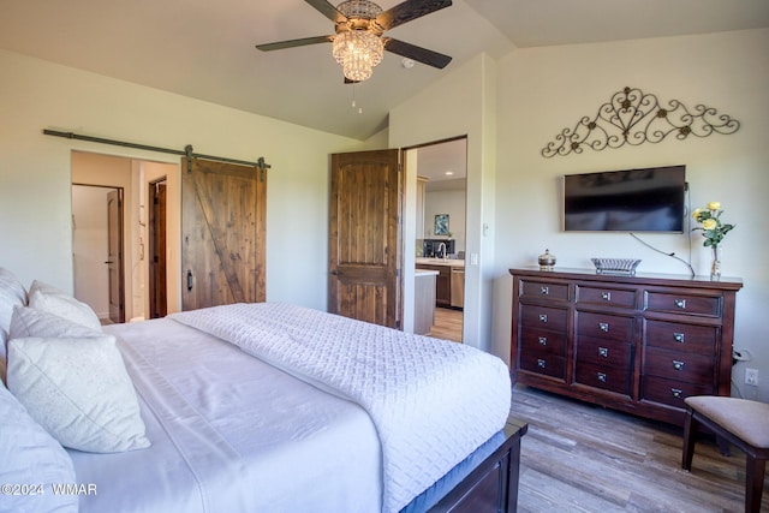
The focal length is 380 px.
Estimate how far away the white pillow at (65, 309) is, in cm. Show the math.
Endpoints: (28, 294), (99, 320)
Actual span ≈ 34.9 cm
Span in the image = √((99 - 28)² + (320 - 294)²) = 76 px
Distance = focal length × actual span / span in the image = 380 × 34.9 / 76 = 174.5 cm
